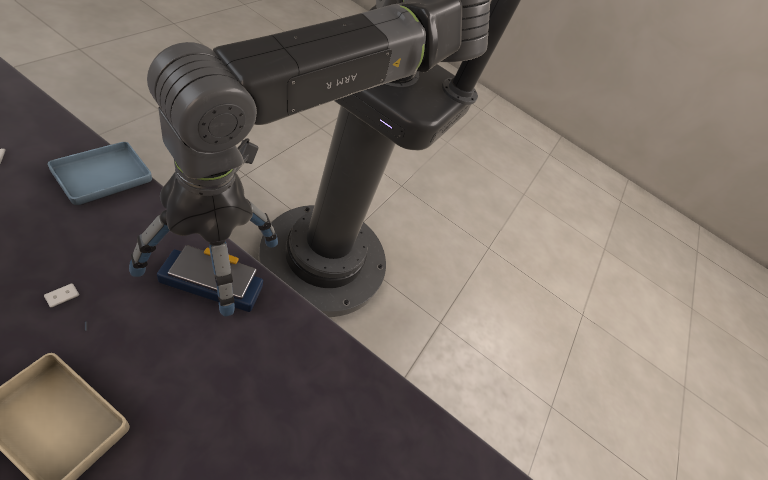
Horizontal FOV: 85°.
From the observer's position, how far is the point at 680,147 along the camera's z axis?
2.411 metres

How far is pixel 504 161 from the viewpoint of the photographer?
2371mm

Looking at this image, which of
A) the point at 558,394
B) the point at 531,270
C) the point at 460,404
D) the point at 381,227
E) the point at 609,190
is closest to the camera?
the point at 460,404

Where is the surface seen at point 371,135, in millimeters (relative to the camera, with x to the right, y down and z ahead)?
(-31, -258, 1036)

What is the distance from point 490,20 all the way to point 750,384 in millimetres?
2112

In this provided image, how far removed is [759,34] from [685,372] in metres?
1.620

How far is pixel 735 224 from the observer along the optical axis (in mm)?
2484

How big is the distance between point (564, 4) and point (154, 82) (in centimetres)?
257.9

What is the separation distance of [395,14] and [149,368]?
1.730ft

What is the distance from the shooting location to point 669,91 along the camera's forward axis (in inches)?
90.09

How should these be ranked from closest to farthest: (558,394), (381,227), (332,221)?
(332,221) → (558,394) → (381,227)

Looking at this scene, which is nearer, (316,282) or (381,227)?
(316,282)

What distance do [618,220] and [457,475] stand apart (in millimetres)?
2207

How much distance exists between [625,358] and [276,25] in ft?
8.351

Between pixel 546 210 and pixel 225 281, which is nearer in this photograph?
pixel 225 281

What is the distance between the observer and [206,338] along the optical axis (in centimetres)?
58.5

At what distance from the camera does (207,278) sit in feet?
1.974

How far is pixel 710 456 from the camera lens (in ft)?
5.285

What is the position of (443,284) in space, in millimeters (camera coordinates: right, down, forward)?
(244, 183, 1718)

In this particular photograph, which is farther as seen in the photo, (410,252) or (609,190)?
(609,190)

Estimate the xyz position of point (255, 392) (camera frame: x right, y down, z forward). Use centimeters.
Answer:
(-17.3, 20.5, 56.2)

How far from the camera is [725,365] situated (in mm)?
1930

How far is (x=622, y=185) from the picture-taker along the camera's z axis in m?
2.599
